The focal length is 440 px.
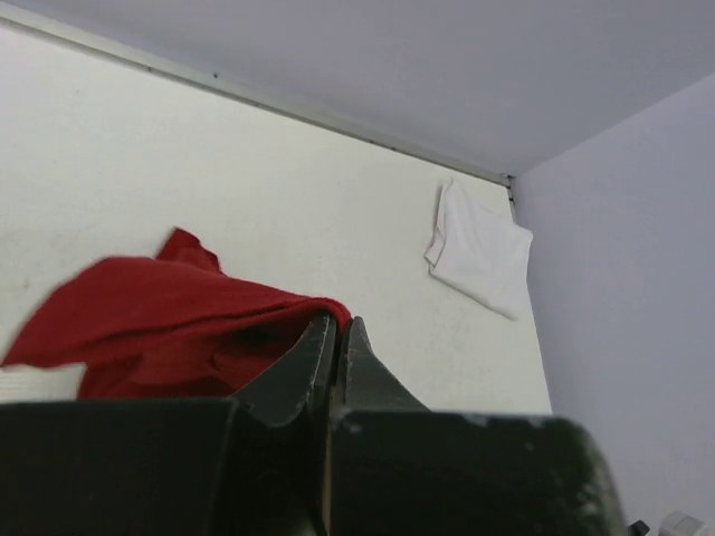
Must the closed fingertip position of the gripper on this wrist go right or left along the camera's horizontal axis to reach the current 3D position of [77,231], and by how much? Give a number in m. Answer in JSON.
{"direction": "left", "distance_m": 0.286}

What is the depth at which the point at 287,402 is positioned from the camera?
0.248 feet

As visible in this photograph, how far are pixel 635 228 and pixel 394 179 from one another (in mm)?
438

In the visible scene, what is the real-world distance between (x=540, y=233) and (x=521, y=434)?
98.3 cm

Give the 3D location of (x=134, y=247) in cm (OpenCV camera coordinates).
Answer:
(-24.4, -2.8, 48.3)

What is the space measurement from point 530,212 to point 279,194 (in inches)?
23.43

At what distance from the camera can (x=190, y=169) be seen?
54.8 cm

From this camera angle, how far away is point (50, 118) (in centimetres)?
47.2

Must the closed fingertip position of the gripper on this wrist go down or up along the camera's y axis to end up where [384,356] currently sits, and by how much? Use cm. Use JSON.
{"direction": "down", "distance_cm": 10.4}

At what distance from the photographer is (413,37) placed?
58.0cm

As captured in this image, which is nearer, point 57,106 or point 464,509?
point 464,509

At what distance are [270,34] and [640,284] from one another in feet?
2.35

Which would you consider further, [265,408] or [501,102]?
[501,102]

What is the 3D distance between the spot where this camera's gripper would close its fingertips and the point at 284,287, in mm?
435

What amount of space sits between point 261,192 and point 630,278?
2.136 ft

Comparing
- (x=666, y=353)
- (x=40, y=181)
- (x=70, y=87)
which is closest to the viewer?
(x=40, y=181)

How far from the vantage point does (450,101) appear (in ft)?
2.36

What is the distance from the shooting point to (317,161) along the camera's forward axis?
66.9cm

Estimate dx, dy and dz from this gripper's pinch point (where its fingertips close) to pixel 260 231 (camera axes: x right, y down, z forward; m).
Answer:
(-0.119, -0.072, 0.430)

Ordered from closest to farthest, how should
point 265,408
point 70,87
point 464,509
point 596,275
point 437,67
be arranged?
point 464,509, point 265,408, point 70,87, point 437,67, point 596,275

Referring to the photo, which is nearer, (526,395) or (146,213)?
(146,213)

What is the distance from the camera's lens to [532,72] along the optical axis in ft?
2.17

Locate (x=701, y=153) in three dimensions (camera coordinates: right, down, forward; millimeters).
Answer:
(559, -193, 701)

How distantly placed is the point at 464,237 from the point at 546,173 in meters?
0.30

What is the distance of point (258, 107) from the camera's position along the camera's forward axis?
25.35 inches

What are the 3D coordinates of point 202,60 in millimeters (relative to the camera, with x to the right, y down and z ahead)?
(-207, -288, 590)

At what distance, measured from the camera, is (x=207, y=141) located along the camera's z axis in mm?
572
